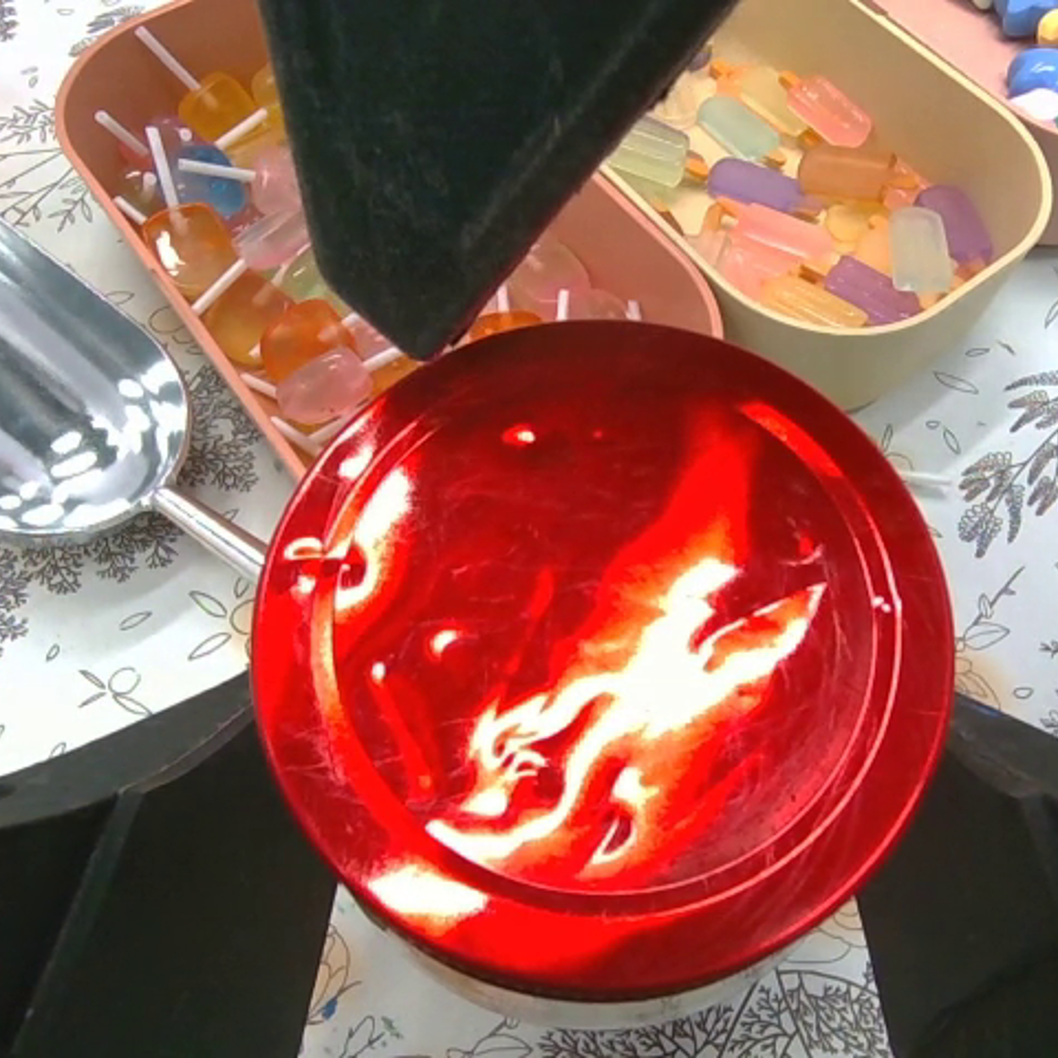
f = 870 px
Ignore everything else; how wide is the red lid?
6.5 cm.
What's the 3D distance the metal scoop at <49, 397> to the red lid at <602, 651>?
18.6 cm.
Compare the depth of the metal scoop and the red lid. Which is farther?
The metal scoop.
